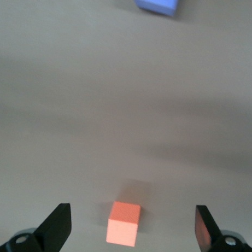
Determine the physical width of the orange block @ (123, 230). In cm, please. ~6.3cm
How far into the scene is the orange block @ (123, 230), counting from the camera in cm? ~43.8cm
